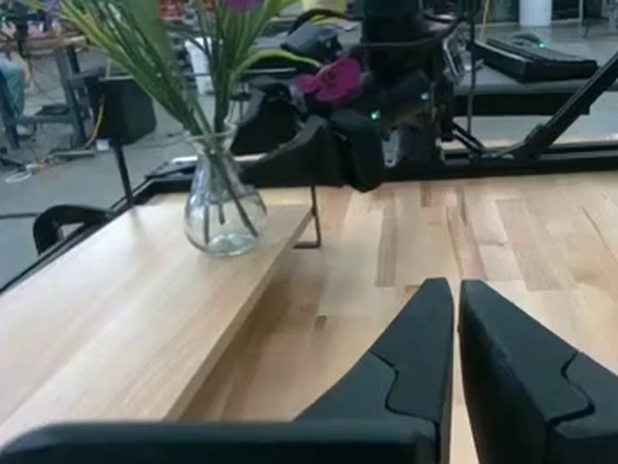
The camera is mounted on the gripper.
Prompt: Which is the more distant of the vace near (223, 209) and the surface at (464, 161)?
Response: My answer is the surface at (464, 161).

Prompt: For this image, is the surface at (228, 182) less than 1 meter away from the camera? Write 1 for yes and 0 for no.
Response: 1

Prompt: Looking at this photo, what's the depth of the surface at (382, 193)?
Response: Estimated at 0.79 meters.

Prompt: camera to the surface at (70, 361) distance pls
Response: Close to 0.43 meters.

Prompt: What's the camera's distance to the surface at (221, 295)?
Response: Roughly 0.48 meters from the viewpoint.

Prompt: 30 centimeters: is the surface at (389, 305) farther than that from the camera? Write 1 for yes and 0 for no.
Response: 1

